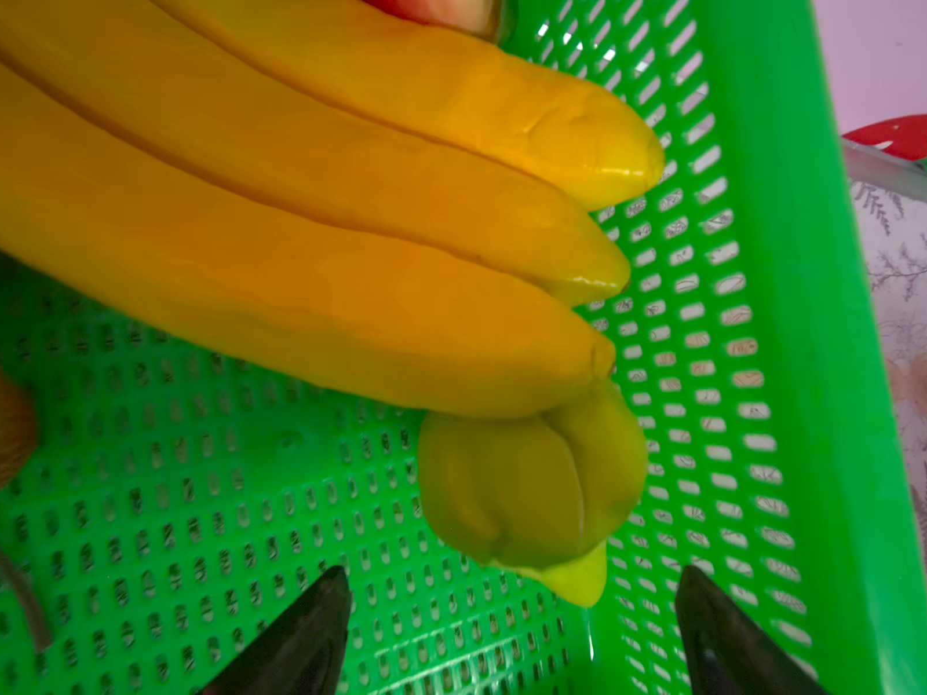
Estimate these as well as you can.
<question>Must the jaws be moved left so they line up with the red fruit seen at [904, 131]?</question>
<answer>nope</answer>
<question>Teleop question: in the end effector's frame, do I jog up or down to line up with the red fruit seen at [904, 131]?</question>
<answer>up</answer>
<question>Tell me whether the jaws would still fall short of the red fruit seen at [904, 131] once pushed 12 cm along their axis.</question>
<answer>yep</answer>
